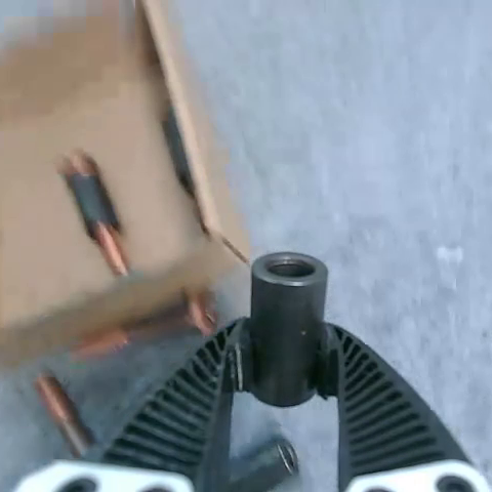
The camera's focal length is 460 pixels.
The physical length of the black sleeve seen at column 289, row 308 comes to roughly 4.0 centimeters.
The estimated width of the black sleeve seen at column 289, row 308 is 1.8 centimeters.
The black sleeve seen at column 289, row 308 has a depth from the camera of 11.1 centimeters.
